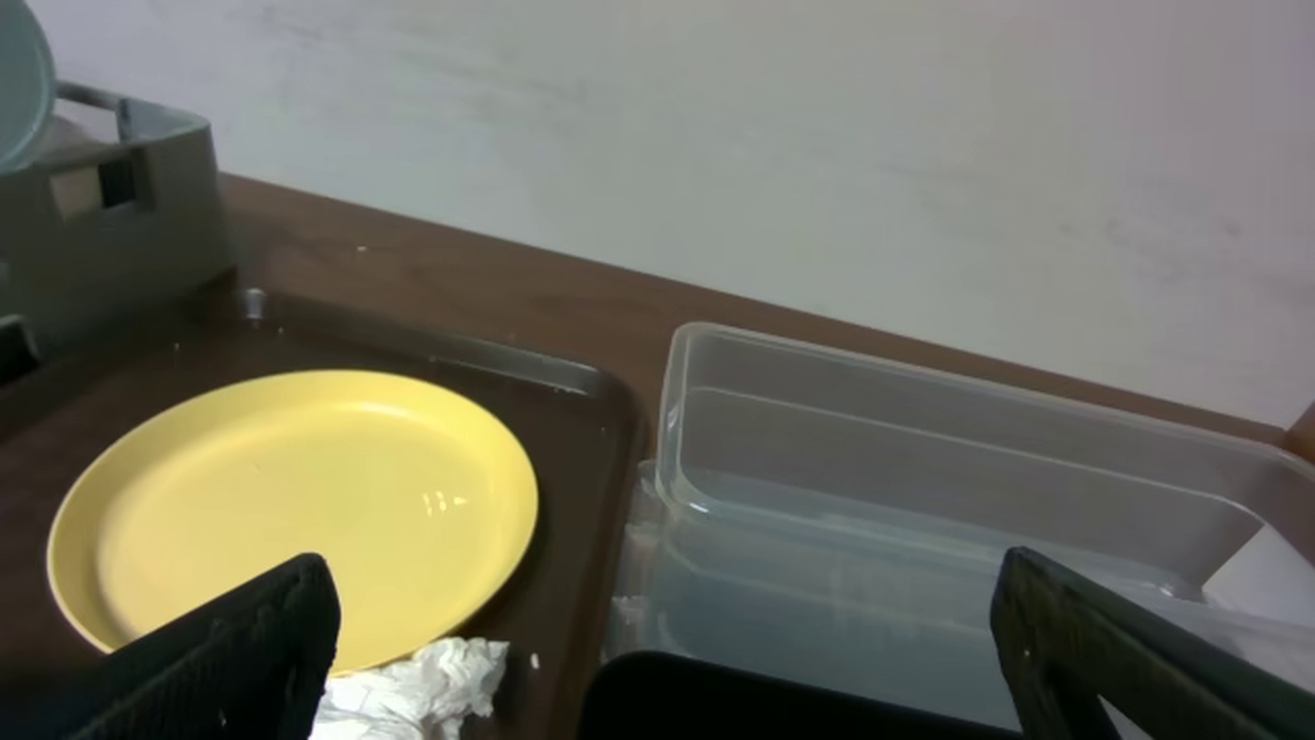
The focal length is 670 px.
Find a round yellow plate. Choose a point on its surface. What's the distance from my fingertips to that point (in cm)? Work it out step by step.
Where the fingertips would meet: pixel (650, 612), depth: about 9.5 cm
Round yellow plate: pixel (350, 465), depth: about 32.4 cm
Forward = object depth - fingertip depth = 32.4 - 9.5 = 22.9 cm
Right of the fingertips: about -14.7 cm
Down from the fingertips: about 1.3 cm
Straight-line distance = sqrt(forward^2 + right^2 + down^2) = sqrt(22.9^2 + (-14.7)^2 + 1.3^2) = 27.2 cm
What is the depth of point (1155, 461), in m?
0.334
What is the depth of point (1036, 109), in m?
0.508
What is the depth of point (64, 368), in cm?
34.9
